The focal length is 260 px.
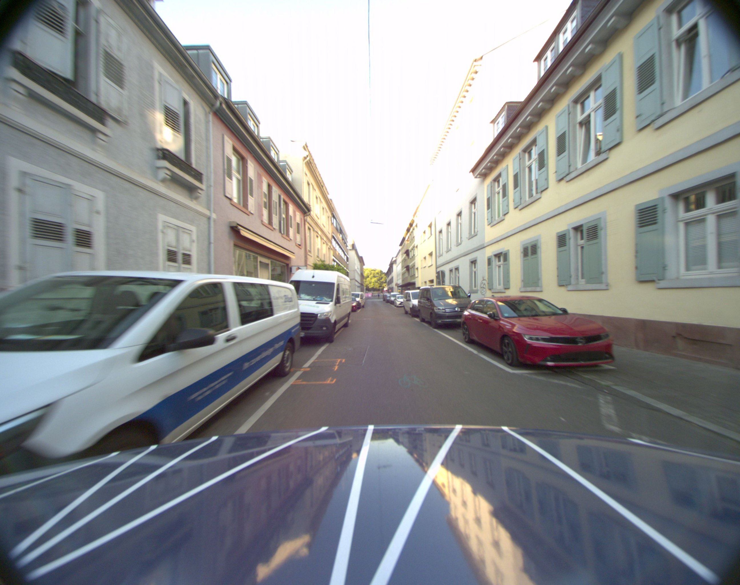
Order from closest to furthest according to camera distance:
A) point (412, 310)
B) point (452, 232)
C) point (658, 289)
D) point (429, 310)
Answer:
1. point (658, 289)
2. point (429, 310)
3. point (412, 310)
4. point (452, 232)

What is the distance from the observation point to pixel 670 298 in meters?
5.41

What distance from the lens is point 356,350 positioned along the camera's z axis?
794 centimetres

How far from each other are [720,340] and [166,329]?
8.32 m

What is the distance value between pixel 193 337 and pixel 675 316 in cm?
848

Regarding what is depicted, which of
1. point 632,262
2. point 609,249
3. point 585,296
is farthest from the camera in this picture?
point 585,296

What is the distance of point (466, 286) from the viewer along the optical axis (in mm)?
17434

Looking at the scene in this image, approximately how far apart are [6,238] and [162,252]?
280cm

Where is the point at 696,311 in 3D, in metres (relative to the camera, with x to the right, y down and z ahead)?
(6.21, 0.31, 4.96)

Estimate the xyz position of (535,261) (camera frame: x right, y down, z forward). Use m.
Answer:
(6.26, -1.30, 9.90)

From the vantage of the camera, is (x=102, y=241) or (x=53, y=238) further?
(x=102, y=241)

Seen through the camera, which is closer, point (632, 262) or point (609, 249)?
point (632, 262)

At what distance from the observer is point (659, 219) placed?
5.55 m

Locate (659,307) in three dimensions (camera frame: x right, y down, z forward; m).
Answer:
(6.23, 0.25, 5.62)

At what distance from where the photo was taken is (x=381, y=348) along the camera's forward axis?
326 inches

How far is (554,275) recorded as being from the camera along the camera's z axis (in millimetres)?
8928

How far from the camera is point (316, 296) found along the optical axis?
10.0 metres

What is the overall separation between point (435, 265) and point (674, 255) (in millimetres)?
20470

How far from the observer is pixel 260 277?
14.1 meters

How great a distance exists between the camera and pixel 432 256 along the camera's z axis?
28.9 metres

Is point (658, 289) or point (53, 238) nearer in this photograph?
point (53, 238)

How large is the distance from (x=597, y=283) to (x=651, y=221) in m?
1.96

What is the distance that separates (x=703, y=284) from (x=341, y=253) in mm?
39422
